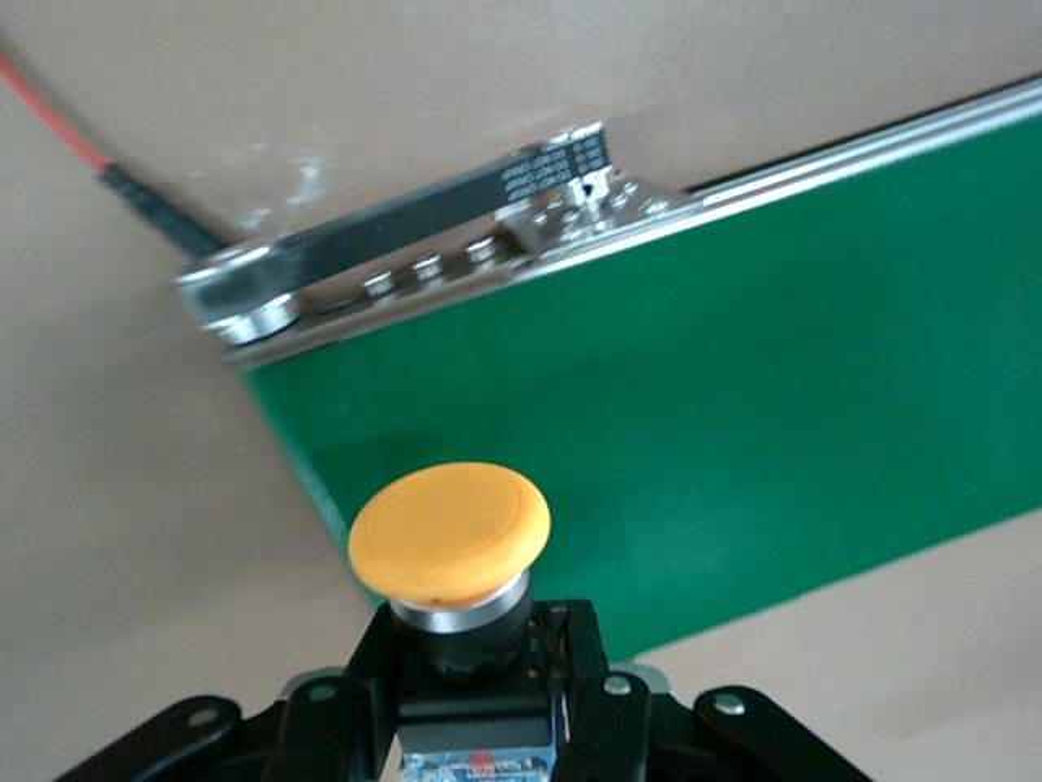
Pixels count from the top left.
(1) will need to grip the yellow-capped button near 446,536, how wide is it
(in m) Leave out the unit.
Solution: 0.037
(2) how far away is the yellow-capped button near 446,536 from the camera in this shot
(in m) Leave out the unit.
Solution: 0.115
